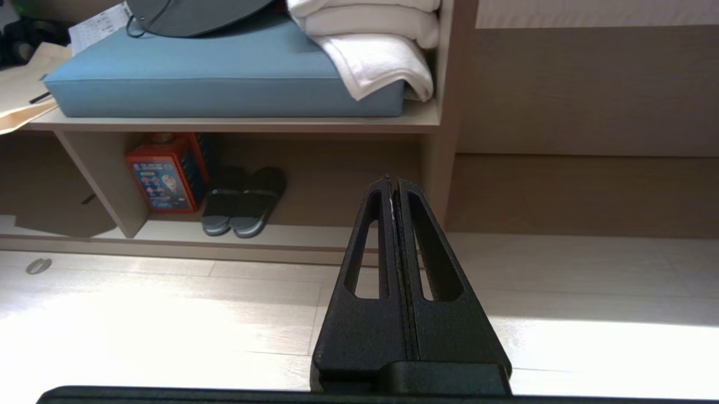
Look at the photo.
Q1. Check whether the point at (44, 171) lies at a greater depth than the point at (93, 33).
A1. Yes

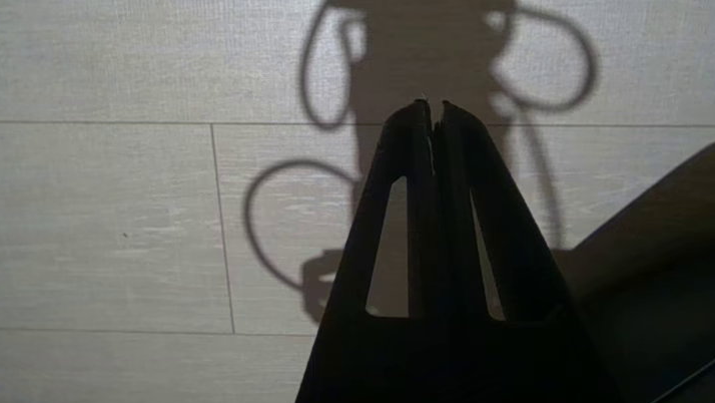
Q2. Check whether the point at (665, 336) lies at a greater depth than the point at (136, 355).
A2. No

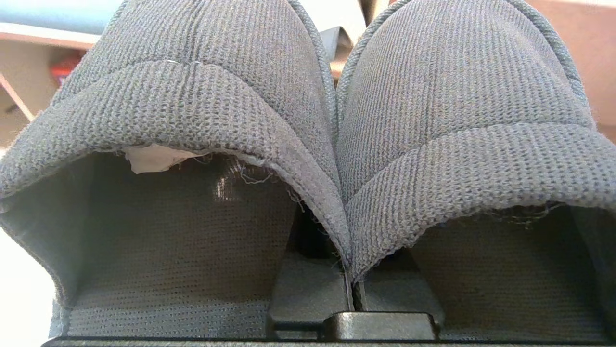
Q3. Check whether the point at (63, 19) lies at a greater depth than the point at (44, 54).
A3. No

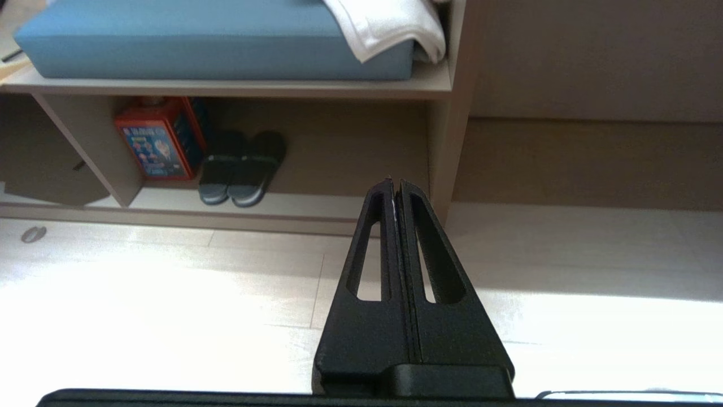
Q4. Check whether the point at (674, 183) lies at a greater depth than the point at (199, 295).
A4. Yes

